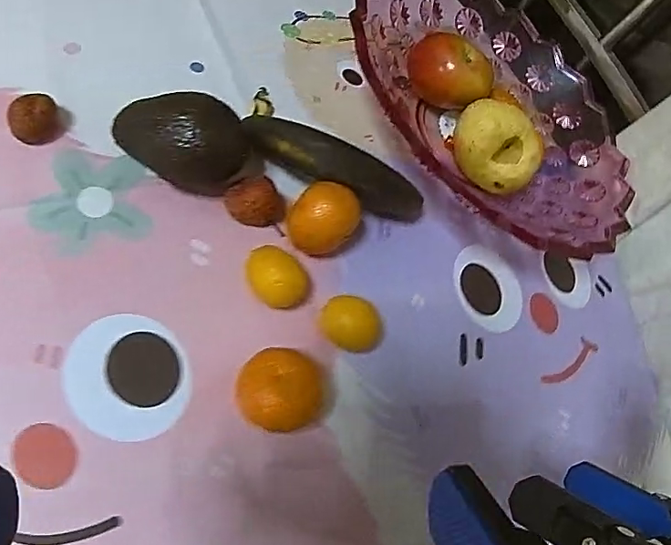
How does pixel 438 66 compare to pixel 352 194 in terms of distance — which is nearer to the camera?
pixel 352 194

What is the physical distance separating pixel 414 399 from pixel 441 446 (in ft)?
0.116

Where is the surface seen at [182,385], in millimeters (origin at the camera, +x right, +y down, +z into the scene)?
(-81, 61, 287)

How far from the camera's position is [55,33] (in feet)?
1.123

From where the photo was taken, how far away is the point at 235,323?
31.4cm

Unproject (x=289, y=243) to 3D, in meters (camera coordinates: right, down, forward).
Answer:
(-0.028, -0.018, 0.350)

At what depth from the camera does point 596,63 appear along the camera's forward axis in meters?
0.583

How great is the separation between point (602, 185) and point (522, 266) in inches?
4.38

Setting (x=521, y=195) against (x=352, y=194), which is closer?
(x=352, y=194)

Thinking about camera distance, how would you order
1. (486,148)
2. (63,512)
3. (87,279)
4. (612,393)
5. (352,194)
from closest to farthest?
(63,512), (87,279), (352,194), (486,148), (612,393)

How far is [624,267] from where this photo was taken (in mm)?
510

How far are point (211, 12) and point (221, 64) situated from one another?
0.199 ft

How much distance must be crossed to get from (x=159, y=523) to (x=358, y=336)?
0.492 ft

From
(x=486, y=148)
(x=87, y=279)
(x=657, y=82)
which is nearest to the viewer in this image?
(x=87, y=279)

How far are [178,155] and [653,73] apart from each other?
0.564m

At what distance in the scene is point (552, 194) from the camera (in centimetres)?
46.0

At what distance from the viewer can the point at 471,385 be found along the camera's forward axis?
0.371 m

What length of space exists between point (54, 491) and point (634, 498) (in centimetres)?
27.9

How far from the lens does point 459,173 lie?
44.1 centimetres

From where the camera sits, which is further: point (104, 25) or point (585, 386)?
point (585, 386)

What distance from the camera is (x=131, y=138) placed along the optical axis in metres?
0.299

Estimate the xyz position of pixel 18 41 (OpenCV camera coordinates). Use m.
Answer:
(-0.214, -0.171, 0.328)

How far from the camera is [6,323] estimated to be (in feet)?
0.846
